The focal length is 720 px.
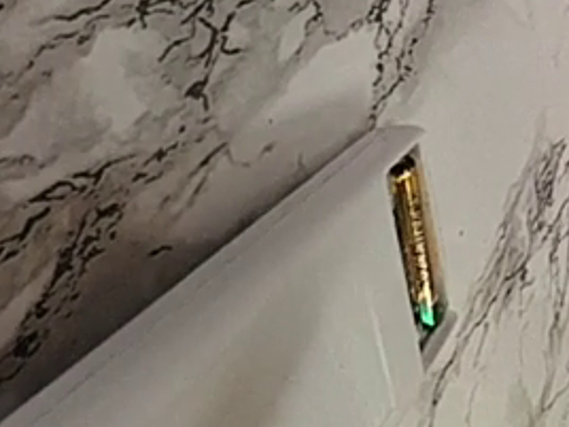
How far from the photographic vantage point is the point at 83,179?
0.111m

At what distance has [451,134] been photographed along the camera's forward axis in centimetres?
20.2

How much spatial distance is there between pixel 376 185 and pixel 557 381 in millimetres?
193

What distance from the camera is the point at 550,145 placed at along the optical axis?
267mm

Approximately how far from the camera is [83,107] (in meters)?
0.110

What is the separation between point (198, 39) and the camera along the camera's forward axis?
12.8 centimetres

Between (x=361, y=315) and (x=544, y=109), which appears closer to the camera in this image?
(x=361, y=315)

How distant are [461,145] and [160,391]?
0.144 m

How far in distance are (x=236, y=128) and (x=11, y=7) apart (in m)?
0.052

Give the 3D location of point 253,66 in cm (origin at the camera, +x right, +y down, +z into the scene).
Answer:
(-0.6, -2.9, 13.9)

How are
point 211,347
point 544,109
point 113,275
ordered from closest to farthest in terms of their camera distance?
point 211,347 < point 113,275 < point 544,109

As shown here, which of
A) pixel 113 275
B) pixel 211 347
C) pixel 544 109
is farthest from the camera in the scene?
pixel 544 109

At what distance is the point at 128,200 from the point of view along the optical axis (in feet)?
0.387

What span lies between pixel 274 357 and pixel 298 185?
0.051 metres

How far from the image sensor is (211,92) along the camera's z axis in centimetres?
13.1

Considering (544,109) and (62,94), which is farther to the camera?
(544,109)

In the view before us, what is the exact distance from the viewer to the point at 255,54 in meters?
0.139

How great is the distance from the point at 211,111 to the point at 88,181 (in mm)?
30

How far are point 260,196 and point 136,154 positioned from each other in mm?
31

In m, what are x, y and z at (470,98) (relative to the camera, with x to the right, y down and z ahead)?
(0.057, -0.035, 0.211)

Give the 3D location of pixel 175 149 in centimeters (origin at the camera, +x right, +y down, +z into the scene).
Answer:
(-1.9, -1.1, 12.5)

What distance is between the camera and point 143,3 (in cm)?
11.7

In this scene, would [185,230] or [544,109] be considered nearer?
[185,230]
